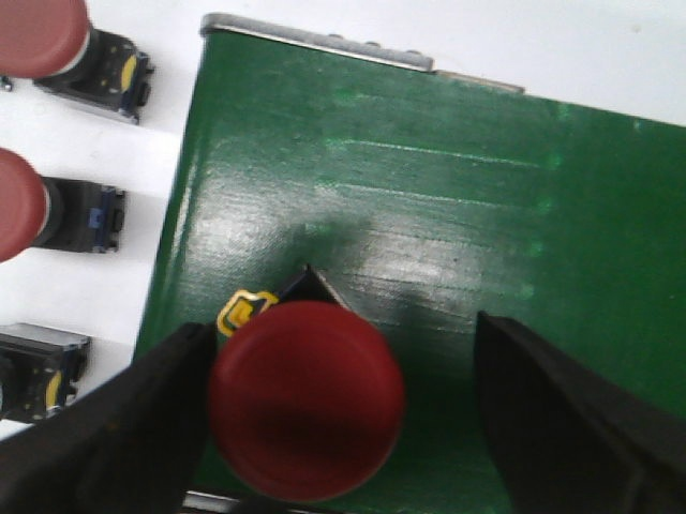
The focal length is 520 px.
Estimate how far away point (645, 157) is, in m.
0.180
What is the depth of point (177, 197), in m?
0.177
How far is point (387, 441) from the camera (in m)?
0.099
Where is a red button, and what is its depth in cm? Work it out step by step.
Position in the image: (308, 395)
Edge pixels: (209, 401), (403, 401)
Span in the image = 403 - 209 = 194 px
Actual span ~ 3.7 cm
Depth = focal length * actual span / span in the image = 520 * 3.7 / 194 = 9.9 cm
